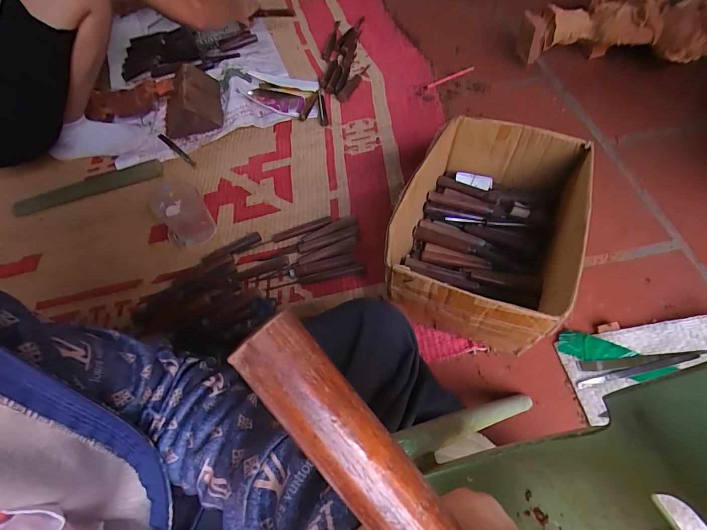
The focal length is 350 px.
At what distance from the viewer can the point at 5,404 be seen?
15.8 cm

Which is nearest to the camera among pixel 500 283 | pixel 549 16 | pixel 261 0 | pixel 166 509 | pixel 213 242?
pixel 166 509

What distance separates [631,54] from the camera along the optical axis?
2.542 ft

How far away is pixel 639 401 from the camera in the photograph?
0.18 metres

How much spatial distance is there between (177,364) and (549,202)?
604 mm

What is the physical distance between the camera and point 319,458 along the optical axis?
7.4 cm

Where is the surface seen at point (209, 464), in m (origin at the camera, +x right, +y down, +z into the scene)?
(-0.090, 0.125, 0.221)

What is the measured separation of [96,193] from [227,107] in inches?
13.52

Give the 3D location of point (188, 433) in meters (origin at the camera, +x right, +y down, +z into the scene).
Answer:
(-0.110, 0.112, 0.235)

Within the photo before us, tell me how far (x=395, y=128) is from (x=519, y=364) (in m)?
0.56

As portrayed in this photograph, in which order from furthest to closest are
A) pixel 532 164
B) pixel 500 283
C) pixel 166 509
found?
pixel 532 164
pixel 500 283
pixel 166 509

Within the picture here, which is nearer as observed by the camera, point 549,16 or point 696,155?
point 696,155

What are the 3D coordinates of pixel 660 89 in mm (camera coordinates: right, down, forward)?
(644, -369, 743)

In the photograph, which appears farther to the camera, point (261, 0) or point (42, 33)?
point (261, 0)

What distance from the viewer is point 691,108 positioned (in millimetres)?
717

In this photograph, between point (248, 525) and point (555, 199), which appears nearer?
point (248, 525)

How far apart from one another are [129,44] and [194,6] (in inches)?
19.37

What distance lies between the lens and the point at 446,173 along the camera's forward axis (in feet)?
2.21

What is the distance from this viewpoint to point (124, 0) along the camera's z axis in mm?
971

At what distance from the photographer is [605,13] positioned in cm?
78.2

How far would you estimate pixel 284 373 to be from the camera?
7.3 cm

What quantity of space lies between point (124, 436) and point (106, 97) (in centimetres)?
86.6

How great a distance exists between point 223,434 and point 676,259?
72.8 cm
